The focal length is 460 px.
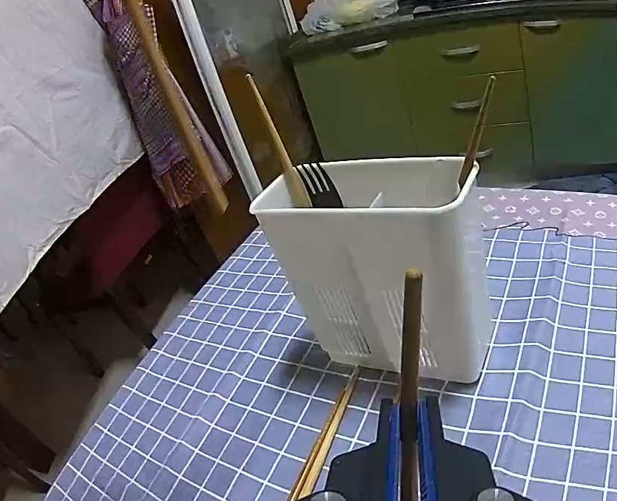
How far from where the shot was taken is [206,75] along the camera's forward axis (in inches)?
48.37

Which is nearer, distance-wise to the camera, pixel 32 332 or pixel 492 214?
pixel 492 214

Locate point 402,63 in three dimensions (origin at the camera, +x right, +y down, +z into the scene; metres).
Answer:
(0.330, -0.726, 1.621)

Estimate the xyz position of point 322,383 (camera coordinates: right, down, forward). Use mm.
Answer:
(10, 111, 372)

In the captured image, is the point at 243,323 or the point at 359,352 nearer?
the point at 359,352

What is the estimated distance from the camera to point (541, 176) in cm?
174.8

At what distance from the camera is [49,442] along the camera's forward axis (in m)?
1.555

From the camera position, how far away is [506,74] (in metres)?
1.528

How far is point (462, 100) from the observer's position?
1.645 m

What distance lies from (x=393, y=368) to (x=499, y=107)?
5.178ft

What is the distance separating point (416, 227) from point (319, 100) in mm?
1682

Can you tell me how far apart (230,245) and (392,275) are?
1.444 metres

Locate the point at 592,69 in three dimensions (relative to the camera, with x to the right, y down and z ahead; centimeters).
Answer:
(102.6, -73.3, 139.4)

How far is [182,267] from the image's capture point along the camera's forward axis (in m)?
2.195

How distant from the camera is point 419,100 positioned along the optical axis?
169.7 centimetres

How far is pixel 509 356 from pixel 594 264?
140 mm

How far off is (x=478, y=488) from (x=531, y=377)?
25.8cm

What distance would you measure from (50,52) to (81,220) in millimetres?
524

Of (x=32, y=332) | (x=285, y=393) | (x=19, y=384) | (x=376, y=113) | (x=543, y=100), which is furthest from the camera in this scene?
(x=32, y=332)

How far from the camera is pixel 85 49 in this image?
116.2 centimetres

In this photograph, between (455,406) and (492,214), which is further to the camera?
(492,214)

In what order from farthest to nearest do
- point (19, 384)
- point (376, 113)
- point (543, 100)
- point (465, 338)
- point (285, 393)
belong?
point (19, 384)
point (376, 113)
point (543, 100)
point (285, 393)
point (465, 338)

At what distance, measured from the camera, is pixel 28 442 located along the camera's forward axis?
140.4 centimetres
